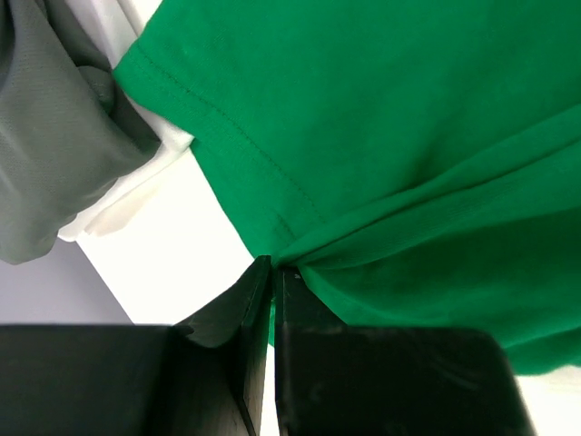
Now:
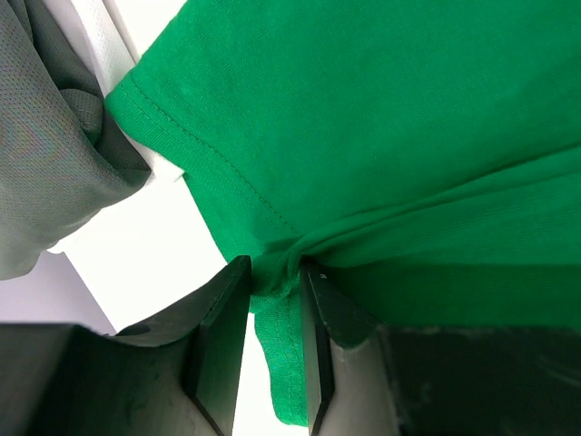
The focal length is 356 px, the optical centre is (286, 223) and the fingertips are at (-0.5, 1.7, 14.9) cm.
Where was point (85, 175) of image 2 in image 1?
[101, 143]
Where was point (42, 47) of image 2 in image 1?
[59, 31]
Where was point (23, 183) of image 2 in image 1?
[45, 154]
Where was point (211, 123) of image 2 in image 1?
[212, 82]
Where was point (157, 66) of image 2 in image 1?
[160, 30]
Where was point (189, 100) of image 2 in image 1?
[191, 61]
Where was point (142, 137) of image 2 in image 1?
[149, 102]
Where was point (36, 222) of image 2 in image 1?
[57, 191]
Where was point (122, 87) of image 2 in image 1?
[128, 55]
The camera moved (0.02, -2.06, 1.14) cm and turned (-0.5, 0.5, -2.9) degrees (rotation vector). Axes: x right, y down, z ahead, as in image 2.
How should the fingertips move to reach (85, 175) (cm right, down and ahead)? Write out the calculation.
Same point in image 1: (101, 143)
Lens distortion: small
With the camera's turn undone = (101, 143) rotated by (0.5, -0.5, 2.9) degrees = (101, 130)
Parallax in y = 130 - 175 = -45 px
Pixels from centre = 130 - 223 = -93 px
Depth = (focal length · move down - pixels from centre · move ahead) / parallax = (356 · (-2.06) - (-93) · 1.14) / (-45) = (-733.36 - (-106.02)) / (-45) = -627.34 / (-45) = 13.9 cm
Right of the camera = (x - centre x) · depth / focal length = (85 - 286) · 13.9 / 356 = -7.8 cm
Down from the camera = (y - centre y) · depth / focal length = (175 - 223) · 13.9 / 356 = -1.9 cm
From the fingertips = (right, down, depth) - fingertips = (-7.8, -1.9, 13.9) - (-0.5, 1.7, 14.9) = (-7.3, -3.6, -1.0) cm
Between the fingers? no
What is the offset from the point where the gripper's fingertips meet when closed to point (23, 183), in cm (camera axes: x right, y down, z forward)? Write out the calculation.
Same point in image 1: (45, 154)
Lens distortion: small
With the camera's turn undone = (45, 154) rotated by (0.5, -0.5, 2.9) degrees = (44, 138)
Parallax in y = 138 - 183 = -45 px
Pixels from centre = 138 - 223 = -85 px
Depth = (focal length · move down - pixels from centre · move ahead) / parallax = (356 · (-2.06) - (-85) · 1.14) / (-45) = (-733.36 - (-96.9)) / (-45) = -636.46 / (-45) = 14.1 cm
Right of the camera ≈ -10.6 cm
Down from the camera ≈ -1.6 cm
From the fingertips = (right, down, depth) - fingertips = (-10.6, -1.6, 14.1) - (-0.5, 1.7, 14.9) = (-10.1, -3.3, -0.8) cm
Between the fingers? no
